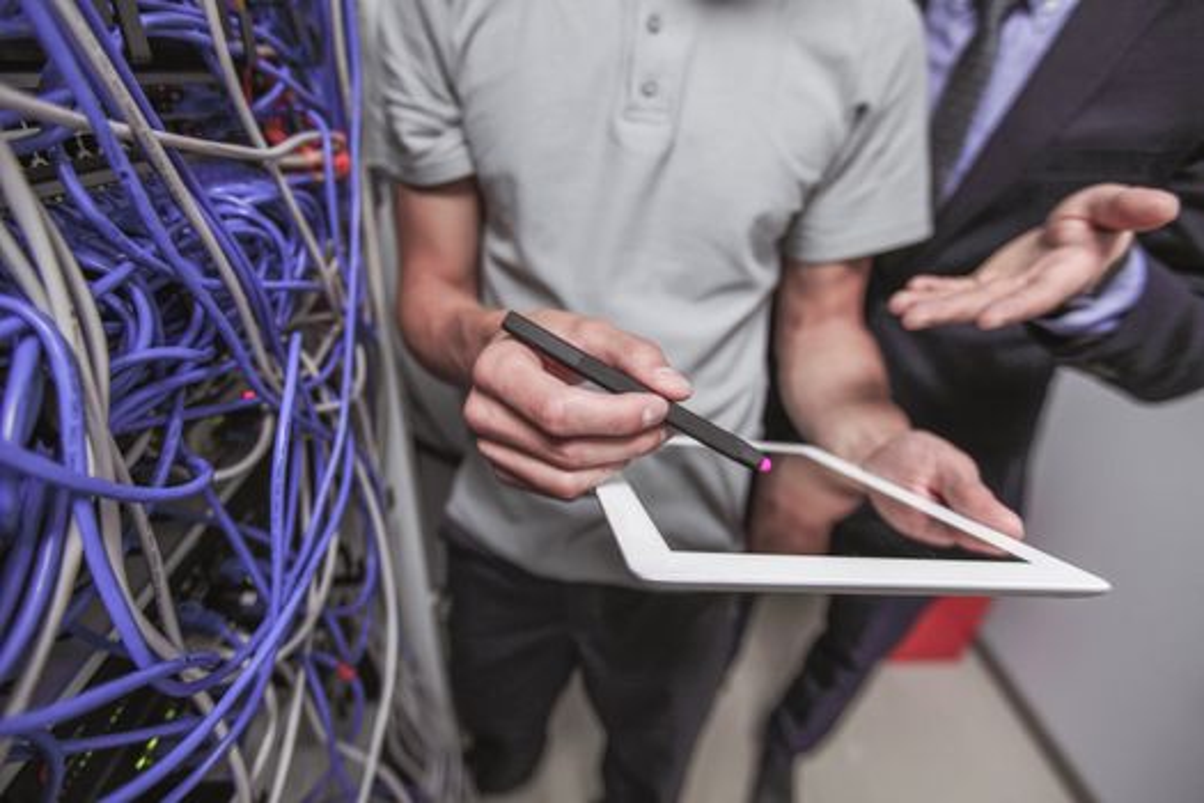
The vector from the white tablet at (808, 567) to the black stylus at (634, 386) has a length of one hundred twelve millimetres.
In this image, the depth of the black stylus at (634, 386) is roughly three hundred nineteen millimetres.
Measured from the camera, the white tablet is two hundred ninety-five millimetres away.
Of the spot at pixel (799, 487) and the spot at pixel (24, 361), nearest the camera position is the spot at pixel (24, 361).
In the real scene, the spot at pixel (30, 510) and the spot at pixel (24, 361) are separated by fifty-one millimetres, point to point.
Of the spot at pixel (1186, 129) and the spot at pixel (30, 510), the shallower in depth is the spot at pixel (30, 510).
